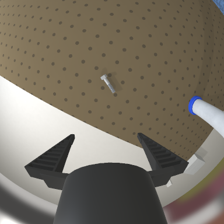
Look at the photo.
Question: How much approach distance remains between the fingertips and the bolt (centimetres)?
Answer: Approximately 23.1 cm.

Question: Shift the hand to face the bolt: how much over and up or down (centimetres)?
Answer: Right: 1.0 cm, then up: 5.6 cm.

